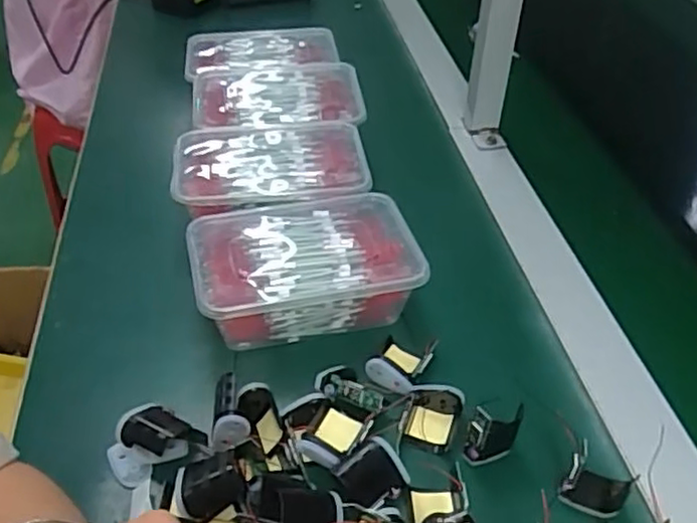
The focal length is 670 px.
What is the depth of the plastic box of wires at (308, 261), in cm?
52.2
